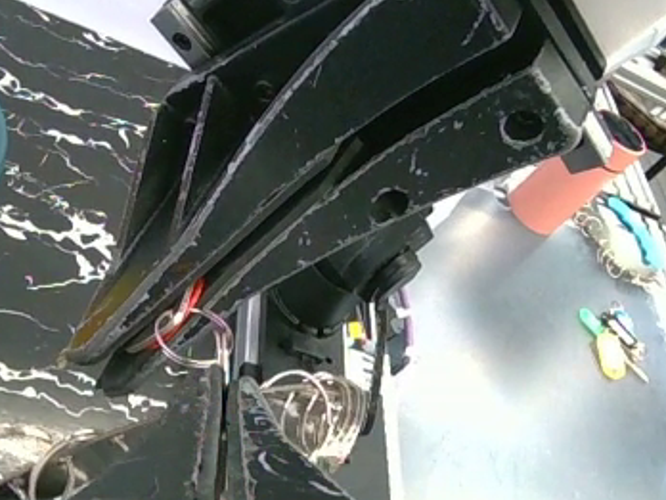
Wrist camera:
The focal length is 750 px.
### For this photo, is pixel column 349, row 232 or pixel column 219, row 25 closer to the camera?
Pixel column 349, row 232

### Tell me the distance from the camera to pixel column 163, row 175.
Approximately 19.9 centimeters

### Roughly how far is pixel column 389, row 158 from pixel column 349, row 232 in the actual scene?
Approximately 1.9 centimeters

### Tell me the distance from the viewpoint to pixel column 571, row 410.
Approximately 70.5 centimeters

### Depth reading at pixel column 150, row 359?
Approximately 17.0 centimeters

### How far from the camera would you say pixel column 462, row 198 is?
Approximately 83.7 centimeters

### Tell me the distance from the camera to pixel column 389, row 158.
Approximately 16.4 centimeters

### So how far is pixel column 462, row 198 from pixel column 571, row 410?
Approximately 25.4 centimeters

